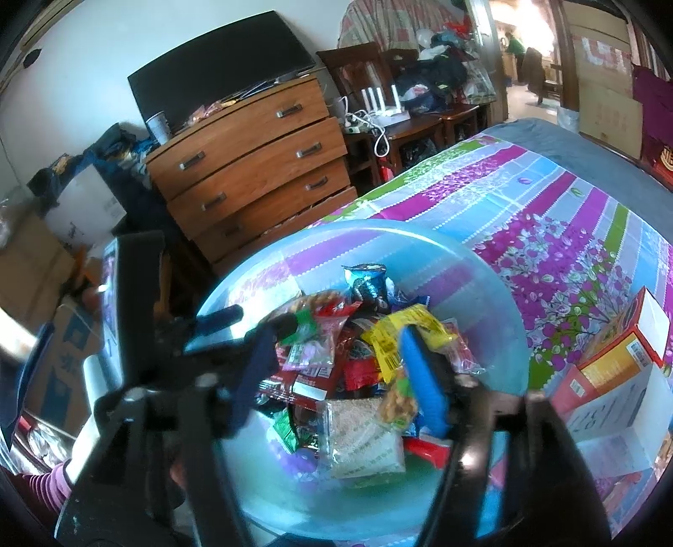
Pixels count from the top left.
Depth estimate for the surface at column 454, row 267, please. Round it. 11 inches.
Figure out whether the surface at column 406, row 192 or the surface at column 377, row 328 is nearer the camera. The surface at column 377, row 328.
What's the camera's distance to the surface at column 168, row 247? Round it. 36 inches.
